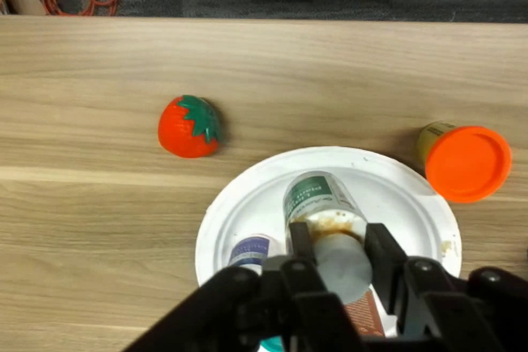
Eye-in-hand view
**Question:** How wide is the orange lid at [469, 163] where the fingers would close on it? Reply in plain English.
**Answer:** The orange lid at [469, 163]: about 5.4 cm.

